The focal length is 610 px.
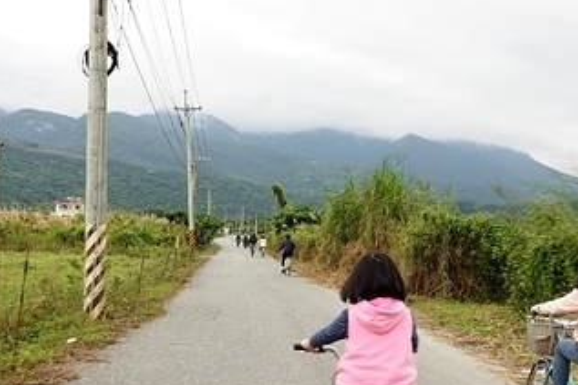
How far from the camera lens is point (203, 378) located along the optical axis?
6.46m

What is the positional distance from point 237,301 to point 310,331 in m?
4.26

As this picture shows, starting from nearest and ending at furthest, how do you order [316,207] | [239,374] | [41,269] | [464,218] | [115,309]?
[239,374]
[115,309]
[464,218]
[41,269]
[316,207]

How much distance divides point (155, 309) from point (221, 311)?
132cm

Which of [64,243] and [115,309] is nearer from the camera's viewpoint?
[115,309]

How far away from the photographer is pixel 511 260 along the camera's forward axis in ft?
41.4

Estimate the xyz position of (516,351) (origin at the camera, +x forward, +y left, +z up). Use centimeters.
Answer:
(861, -330, -232)

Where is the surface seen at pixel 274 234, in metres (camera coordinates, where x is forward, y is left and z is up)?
(46.60, 1.13, -3.39)

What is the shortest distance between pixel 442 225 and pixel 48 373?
11.4 meters

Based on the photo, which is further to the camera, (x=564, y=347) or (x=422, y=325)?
(x=422, y=325)

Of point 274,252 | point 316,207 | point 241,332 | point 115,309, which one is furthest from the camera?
point 274,252

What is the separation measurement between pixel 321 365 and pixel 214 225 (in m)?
65.8

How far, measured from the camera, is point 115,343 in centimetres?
845

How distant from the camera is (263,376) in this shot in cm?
659

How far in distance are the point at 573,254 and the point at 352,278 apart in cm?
810

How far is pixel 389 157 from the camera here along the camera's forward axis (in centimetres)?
2103

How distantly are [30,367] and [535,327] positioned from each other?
5.29 metres

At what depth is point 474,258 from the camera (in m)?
15.3

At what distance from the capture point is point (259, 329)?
9972mm

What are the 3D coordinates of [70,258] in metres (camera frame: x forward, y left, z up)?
(25.37, 9.26, -2.85)

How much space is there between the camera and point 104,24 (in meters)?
11.1

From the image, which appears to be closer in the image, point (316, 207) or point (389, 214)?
point (389, 214)

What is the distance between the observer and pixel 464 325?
11.1m
